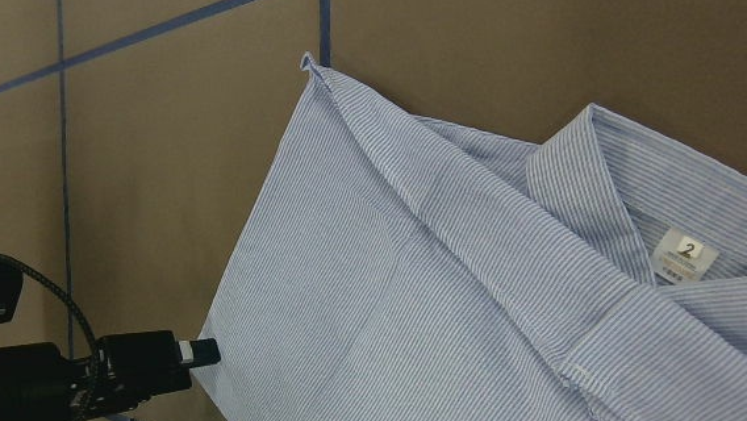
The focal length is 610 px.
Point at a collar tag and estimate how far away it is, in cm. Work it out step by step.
Position in the image: (681, 258)
Opposite edges: (669, 280), (694, 240)
Size in the image = √((694 - 669)² + (280 - 240)²) = 47 px
Actual size ≈ 2.4 cm
Distance = focal length · actual size / size in the image = 610 · 2.4 / 47 = 31.1 cm
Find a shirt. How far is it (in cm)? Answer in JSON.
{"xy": [462, 374], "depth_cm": 38.3}
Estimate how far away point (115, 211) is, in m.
0.642
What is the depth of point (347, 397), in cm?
44.1
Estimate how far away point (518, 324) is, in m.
0.355
